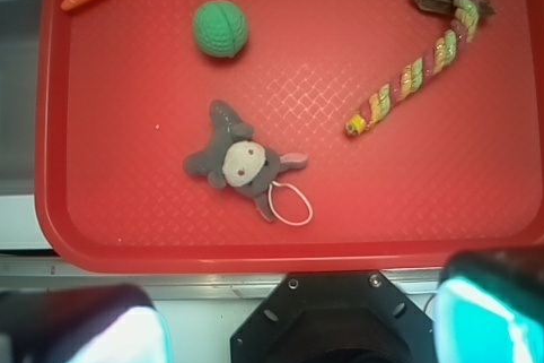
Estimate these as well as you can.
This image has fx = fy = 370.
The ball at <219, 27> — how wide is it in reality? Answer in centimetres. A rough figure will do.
4
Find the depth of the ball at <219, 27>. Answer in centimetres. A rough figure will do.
25
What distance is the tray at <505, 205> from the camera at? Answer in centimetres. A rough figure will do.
27
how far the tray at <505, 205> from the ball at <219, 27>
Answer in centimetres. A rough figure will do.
24
